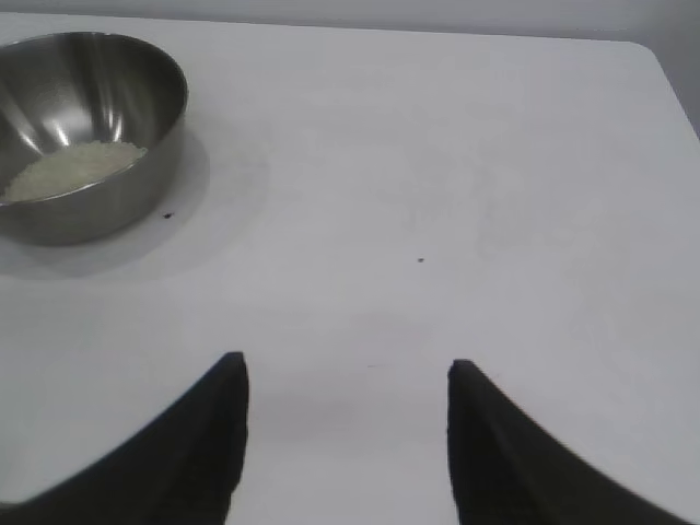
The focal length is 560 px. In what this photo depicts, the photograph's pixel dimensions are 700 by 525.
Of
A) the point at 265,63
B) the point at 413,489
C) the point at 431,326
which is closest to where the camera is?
the point at 413,489

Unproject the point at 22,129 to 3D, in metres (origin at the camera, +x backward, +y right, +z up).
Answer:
(-0.444, -0.259, 0.095)

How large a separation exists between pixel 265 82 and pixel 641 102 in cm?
34.8

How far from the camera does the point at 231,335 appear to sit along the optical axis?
362 millimetres

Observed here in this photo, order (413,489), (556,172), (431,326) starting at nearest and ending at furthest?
(413,489), (431,326), (556,172)

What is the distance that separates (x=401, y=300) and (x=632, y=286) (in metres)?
0.16

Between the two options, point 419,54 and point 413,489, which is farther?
point 419,54

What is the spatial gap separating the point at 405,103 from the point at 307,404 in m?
0.30

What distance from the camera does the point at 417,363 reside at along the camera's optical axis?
1.152 feet

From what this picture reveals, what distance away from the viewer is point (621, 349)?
1.177ft

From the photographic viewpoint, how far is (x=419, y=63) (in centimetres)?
55.4

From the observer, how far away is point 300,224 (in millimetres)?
419

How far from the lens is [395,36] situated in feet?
1.93

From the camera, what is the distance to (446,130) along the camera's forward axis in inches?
19.24

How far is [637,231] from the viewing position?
41.8 centimetres

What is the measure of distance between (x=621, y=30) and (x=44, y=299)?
594 millimetres

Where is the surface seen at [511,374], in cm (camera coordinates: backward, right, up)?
(-34.6, 9.7, -7.6)

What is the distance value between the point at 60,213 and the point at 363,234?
0.20 metres

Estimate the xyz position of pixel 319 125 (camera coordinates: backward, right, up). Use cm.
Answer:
(-49.3, -3.0, 11.0)

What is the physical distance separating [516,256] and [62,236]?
31.5 centimetres

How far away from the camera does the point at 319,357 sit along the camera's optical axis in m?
0.35

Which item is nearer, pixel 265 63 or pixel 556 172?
pixel 556 172
